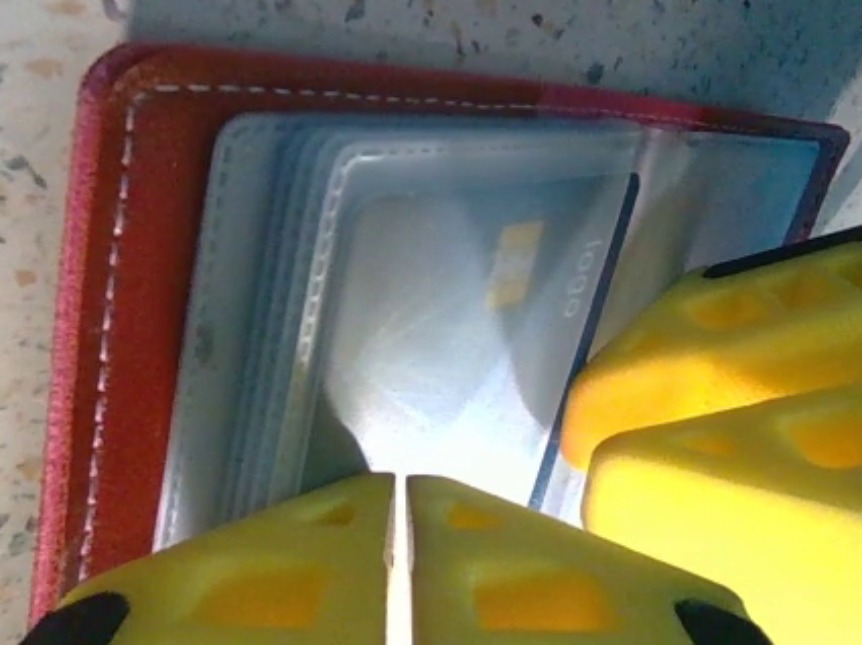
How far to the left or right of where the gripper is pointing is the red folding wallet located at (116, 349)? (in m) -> Should be 0.024 metres left.
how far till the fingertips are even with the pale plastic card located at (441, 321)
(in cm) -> Approximately 0.8 centimetres.
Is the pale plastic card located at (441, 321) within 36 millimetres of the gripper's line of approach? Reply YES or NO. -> YES
